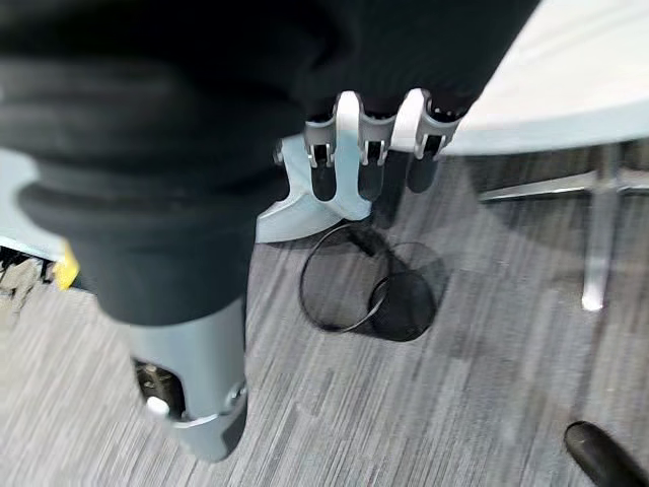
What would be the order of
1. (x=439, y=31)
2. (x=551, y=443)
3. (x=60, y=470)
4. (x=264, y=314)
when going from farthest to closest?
(x=60, y=470)
(x=264, y=314)
(x=551, y=443)
(x=439, y=31)

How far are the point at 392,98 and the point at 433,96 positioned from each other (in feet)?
0.044

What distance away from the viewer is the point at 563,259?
636mm

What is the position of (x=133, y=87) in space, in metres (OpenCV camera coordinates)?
(-0.022, -0.021, 0.039)

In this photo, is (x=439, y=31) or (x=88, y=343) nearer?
(x=439, y=31)

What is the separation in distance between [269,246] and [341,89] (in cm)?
113.8

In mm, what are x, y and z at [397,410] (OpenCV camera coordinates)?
(194, 339, 721)

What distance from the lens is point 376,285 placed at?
2.787 feet

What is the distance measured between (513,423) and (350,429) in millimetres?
344

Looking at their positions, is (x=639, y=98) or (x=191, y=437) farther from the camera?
(x=639, y=98)

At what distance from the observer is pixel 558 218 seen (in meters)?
0.665

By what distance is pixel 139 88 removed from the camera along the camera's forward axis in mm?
39

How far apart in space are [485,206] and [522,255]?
5.74 inches

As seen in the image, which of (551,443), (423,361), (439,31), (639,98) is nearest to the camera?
(439,31)

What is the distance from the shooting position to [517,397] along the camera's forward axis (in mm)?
606

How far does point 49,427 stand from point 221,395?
255.1cm

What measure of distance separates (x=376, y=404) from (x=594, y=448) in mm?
390

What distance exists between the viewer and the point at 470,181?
0.804 metres

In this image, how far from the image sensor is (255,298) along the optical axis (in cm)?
114.1

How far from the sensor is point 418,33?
6.0 cm

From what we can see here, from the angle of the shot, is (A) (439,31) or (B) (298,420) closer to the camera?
(A) (439,31)

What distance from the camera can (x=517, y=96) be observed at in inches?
5.87

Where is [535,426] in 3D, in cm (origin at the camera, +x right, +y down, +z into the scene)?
(40.4, 30.1, 57.6)
